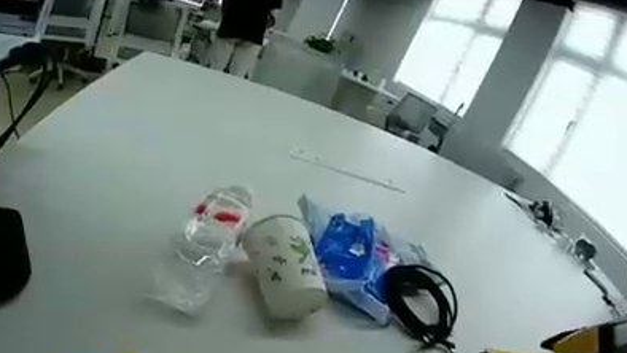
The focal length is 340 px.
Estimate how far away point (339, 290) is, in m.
0.341
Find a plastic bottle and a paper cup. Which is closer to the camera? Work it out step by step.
Plastic bottle: pixel (185, 279), depth ≈ 26.2 cm
Paper cup: pixel (277, 242), depth ≈ 29.7 cm
Compare the depths: 26.2 < 29.7
Closer: plastic bottle
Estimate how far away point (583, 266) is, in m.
1.167
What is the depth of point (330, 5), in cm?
528.1
